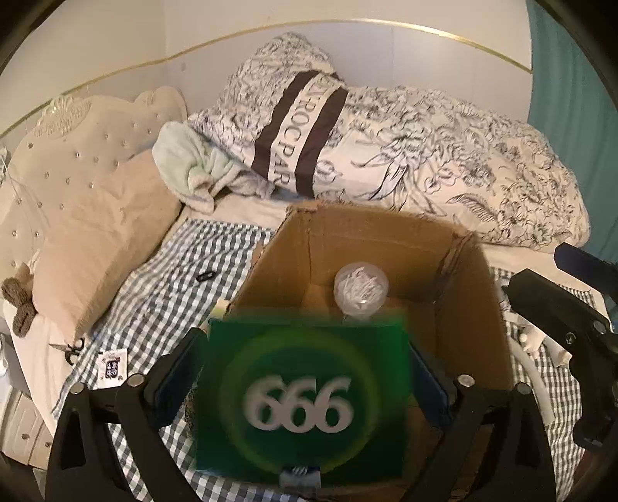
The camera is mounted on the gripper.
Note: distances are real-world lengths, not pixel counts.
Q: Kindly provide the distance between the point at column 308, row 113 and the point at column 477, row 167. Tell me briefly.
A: About 36.7 centimetres.
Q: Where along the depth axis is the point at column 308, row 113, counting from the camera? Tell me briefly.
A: About 38.7 centimetres.
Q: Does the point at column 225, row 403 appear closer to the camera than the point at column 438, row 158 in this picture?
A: yes
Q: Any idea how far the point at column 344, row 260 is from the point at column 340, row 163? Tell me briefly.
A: They're about 19.4 centimetres apart.
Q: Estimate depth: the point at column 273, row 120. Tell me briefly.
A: The depth is 40.5 centimetres.
